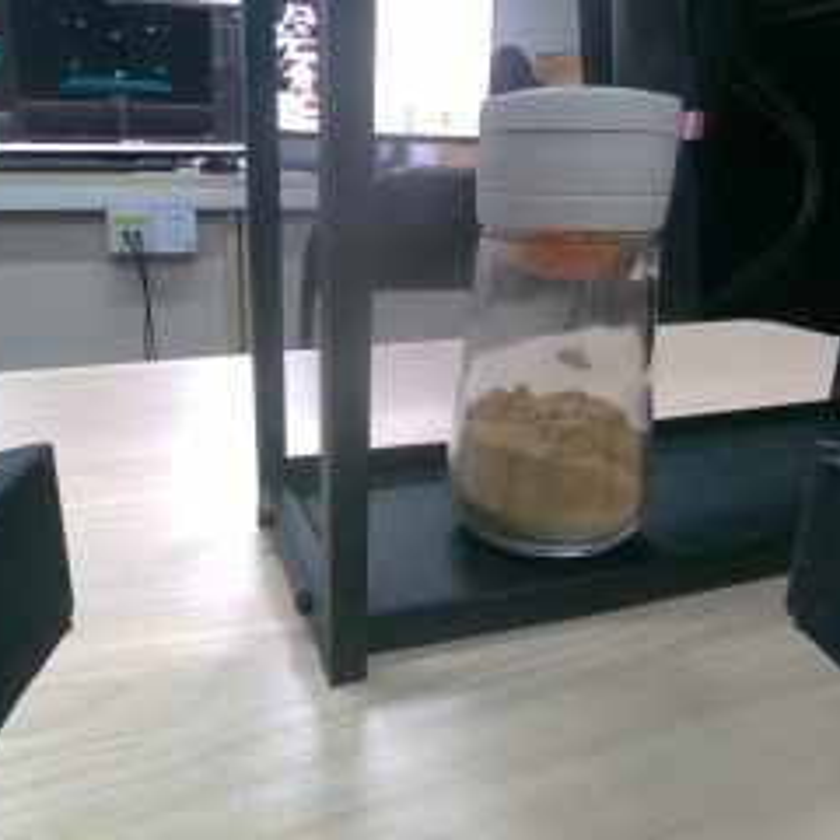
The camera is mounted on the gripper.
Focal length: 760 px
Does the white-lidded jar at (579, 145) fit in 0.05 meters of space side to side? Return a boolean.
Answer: false
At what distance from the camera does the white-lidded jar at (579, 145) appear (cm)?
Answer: approximately 24.3 centimeters
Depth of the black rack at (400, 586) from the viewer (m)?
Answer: approximately 0.276 meters
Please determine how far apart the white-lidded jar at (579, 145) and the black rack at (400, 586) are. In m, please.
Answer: approximately 0.161 meters
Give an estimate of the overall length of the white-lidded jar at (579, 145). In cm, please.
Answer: approximately 16.1 centimeters
